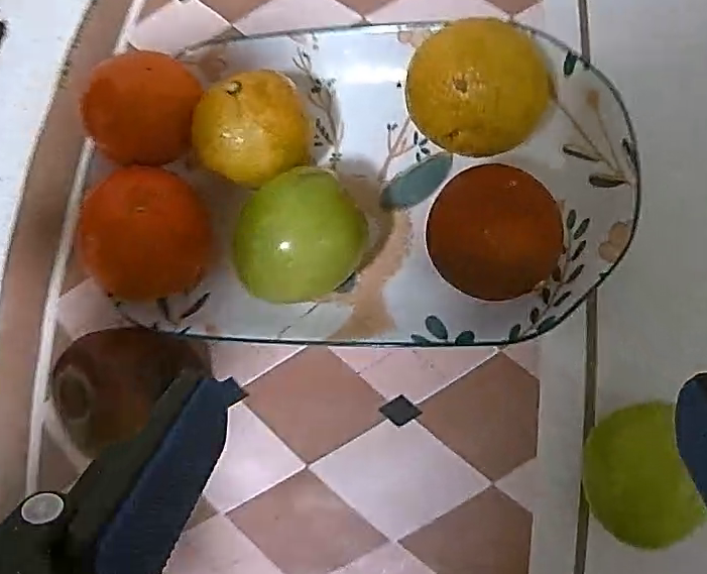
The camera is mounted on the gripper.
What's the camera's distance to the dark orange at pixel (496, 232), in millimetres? That's 221 millimetres.
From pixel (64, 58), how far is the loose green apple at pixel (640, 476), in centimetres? Best guess: 41.3 centimetres.
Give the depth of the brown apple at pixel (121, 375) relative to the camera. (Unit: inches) The depth is 9.8 inches.
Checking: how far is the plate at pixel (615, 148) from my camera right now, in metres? Around 0.251 metres.
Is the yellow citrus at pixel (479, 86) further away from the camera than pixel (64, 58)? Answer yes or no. No
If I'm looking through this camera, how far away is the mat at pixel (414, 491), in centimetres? About 26.2 centimetres from the camera.
